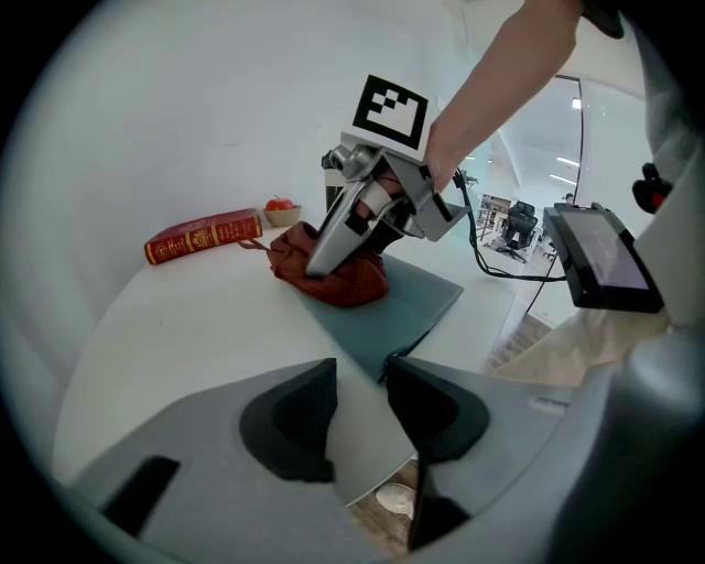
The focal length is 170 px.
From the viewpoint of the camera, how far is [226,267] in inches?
9.17

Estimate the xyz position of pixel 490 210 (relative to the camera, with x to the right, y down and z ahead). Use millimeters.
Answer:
(2839, -1449, 2745)

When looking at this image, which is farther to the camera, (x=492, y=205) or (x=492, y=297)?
(x=492, y=205)

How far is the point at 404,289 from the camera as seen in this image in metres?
0.188

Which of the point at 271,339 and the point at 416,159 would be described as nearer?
the point at 416,159

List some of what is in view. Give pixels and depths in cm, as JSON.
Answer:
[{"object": "grey-blue notebook", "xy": [412, 296], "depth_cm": 17.6}, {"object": "red book", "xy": [203, 236], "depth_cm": 27.7}, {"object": "dark red cloth", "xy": [343, 278], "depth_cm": 15.8}]

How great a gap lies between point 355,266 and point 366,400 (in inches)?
4.39

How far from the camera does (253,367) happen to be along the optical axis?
0.105 metres

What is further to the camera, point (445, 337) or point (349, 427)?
point (445, 337)

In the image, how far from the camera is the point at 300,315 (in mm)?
156

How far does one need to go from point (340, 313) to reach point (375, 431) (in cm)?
10.0

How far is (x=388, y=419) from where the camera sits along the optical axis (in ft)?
0.271

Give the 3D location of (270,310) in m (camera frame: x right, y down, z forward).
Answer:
(-0.087, 0.031, 0.160)

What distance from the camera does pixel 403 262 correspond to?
0.809ft

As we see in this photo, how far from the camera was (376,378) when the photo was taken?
112 millimetres

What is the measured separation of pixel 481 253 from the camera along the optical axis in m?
0.317

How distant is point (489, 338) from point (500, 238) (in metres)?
4.094

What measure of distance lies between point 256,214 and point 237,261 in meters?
0.169
